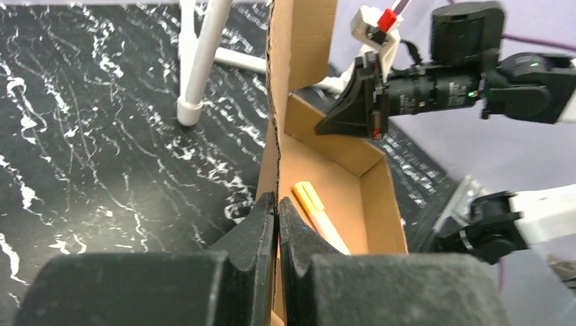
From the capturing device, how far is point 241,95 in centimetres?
58.4

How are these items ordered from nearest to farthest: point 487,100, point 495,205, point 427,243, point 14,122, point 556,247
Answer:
point 487,100 → point 14,122 → point 495,205 → point 427,243 → point 556,247

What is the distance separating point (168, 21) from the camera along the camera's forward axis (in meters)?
0.630

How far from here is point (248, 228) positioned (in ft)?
0.319

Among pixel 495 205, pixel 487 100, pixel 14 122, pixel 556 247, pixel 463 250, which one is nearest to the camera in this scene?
pixel 487 100

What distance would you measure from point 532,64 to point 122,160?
50.4 centimetres

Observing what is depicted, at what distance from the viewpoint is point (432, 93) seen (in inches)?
14.38

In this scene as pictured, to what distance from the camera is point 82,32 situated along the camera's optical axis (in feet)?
1.664

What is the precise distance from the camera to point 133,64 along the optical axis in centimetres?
51.2

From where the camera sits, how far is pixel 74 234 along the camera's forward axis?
0.318 metres

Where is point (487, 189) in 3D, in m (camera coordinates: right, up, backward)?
(0.485, -0.064, -0.733)

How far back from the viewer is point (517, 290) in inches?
22.54

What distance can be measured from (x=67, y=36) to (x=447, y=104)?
1.946 ft

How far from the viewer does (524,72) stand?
12.58 inches

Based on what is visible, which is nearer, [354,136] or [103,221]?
[103,221]

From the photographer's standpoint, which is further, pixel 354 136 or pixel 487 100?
pixel 354 136

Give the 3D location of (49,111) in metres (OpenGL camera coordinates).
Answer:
(-0.323, 0.070, -0.394)

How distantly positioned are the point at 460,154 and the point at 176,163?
0.658 metres

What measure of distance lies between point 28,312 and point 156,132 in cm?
45.5

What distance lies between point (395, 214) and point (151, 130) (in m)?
0.370

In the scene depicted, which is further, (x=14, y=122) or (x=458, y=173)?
(x=458, y=173)

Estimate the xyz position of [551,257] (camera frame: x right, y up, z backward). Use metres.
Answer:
(0.604, -0.218, -0.691)

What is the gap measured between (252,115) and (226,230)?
243 millimetres
